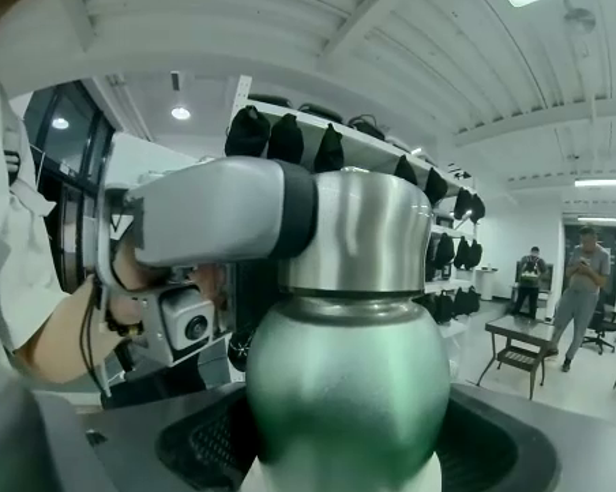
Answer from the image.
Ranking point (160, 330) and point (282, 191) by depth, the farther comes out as point (160, 330).
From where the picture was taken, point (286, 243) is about three inches away.
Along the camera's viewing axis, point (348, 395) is two inches out.
